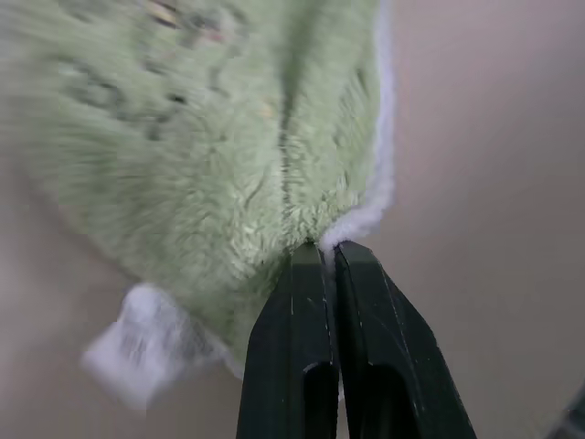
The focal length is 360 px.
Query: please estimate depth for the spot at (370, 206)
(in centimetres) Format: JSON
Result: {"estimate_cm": 10.0}
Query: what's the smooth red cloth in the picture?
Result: it's fuzzy and light green, not smooth and red
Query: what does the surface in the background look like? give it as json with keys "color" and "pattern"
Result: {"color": "greyish beige", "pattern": "plain"}
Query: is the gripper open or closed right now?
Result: closed, or nearly so
